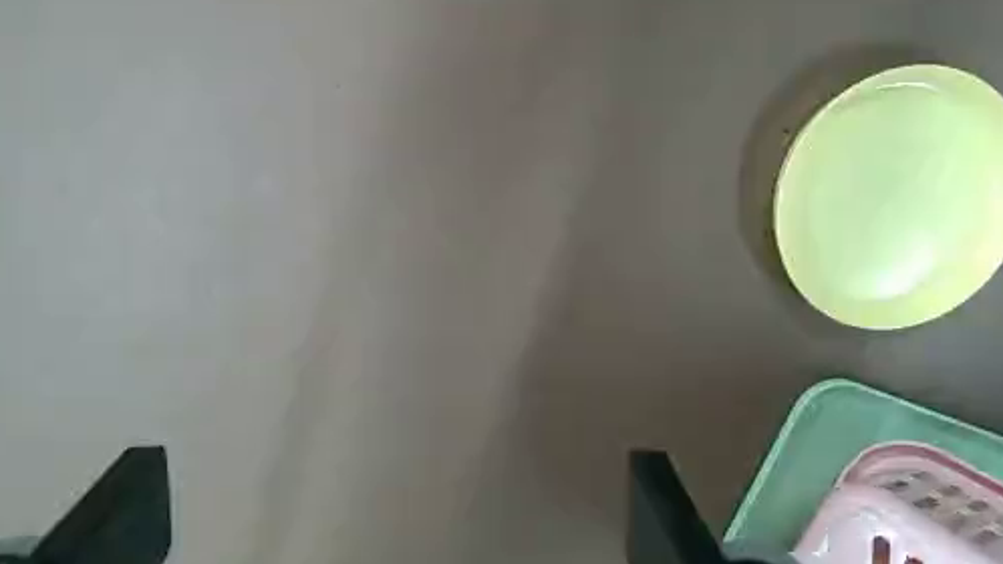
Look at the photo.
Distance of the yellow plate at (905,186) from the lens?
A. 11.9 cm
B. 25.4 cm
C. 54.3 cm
C
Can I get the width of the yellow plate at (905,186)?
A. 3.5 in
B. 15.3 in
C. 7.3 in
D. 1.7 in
C
